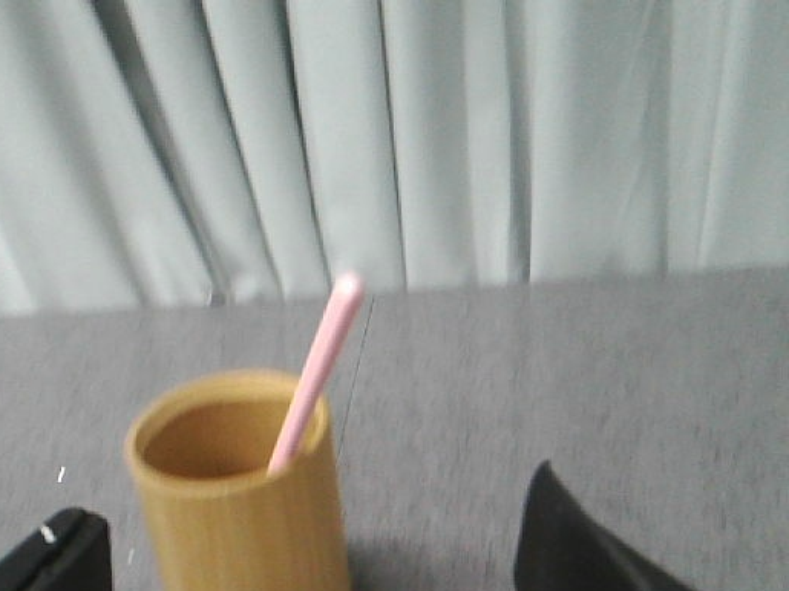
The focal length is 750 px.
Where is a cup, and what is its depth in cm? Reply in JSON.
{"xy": [248, 544], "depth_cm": 27.7}
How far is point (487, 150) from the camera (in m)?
0.638
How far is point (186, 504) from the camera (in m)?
0.271
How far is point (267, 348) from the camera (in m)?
0.639
